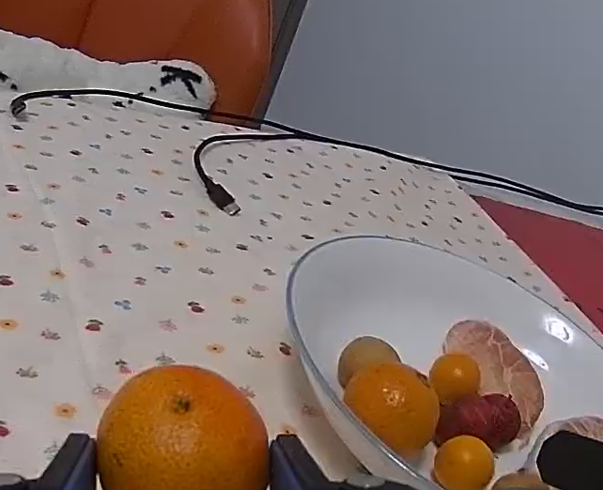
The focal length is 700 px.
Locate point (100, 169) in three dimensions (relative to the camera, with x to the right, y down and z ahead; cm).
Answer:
(-11.8, -4.6, 40.4)

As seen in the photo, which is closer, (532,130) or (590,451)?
(590,451)

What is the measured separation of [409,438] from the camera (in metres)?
0.246

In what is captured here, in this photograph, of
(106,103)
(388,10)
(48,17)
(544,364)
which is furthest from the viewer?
(388,10)

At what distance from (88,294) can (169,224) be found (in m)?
0.091

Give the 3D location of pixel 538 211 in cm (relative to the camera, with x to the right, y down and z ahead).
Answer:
(25.3, -3.7, 71.5)

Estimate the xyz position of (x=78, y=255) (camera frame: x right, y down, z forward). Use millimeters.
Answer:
(-104, 5, 316)

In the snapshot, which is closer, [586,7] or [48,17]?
[48,17]

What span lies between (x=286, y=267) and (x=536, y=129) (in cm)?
90.1

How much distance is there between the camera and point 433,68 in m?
1.381

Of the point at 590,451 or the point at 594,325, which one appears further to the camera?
the point at 594,325

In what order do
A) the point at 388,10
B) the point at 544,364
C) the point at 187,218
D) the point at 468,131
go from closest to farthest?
the point at 544,364, the point at 187,218, the point at 468,131, the point at 388,10

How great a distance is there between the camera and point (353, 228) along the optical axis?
0.457 metres

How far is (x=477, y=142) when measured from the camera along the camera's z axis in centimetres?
126.9

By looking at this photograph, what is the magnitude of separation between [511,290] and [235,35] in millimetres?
528

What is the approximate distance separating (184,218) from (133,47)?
0.516m

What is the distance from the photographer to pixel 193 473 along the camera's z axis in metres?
0.134

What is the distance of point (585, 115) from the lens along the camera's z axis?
1.065 meters

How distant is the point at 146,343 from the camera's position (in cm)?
28.0

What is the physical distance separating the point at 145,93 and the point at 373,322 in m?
0.501

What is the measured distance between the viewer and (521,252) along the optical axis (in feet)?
1.829

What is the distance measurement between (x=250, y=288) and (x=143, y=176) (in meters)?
0.118

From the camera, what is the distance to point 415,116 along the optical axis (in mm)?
1417
